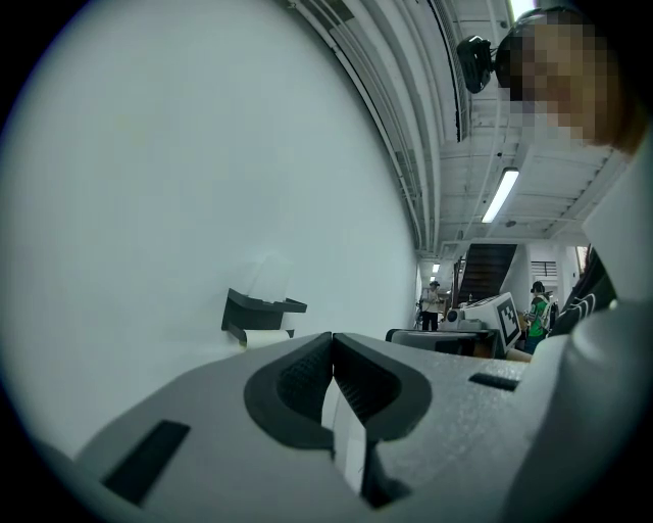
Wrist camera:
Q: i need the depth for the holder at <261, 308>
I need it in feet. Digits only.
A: 0.9
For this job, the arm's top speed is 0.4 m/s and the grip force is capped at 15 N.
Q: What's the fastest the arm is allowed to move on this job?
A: 0.4 m/s
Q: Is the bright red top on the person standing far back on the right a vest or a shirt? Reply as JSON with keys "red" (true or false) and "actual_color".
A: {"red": false, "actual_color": "green"}
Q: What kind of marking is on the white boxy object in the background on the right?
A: A black-and-white square pattern
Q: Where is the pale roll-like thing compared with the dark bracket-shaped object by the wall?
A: The pale roll is at the bottom of the dark bracket-shaped object.
